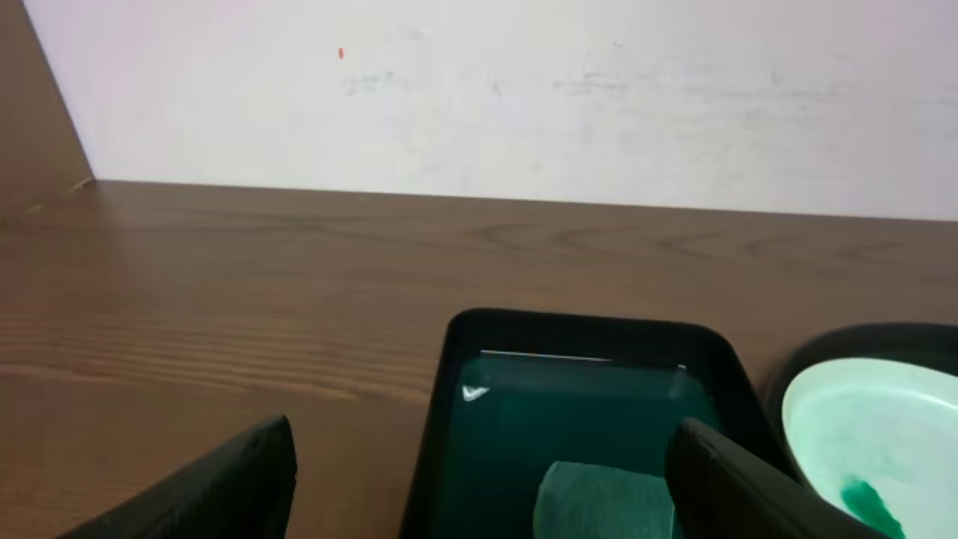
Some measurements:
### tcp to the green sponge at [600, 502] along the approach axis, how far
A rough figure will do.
8 cm.

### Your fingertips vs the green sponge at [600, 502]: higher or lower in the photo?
Higher.

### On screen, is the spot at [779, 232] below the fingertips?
No.

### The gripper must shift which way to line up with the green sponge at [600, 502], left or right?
Right.

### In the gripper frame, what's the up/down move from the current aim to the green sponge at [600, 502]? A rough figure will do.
Down: 12 cm.

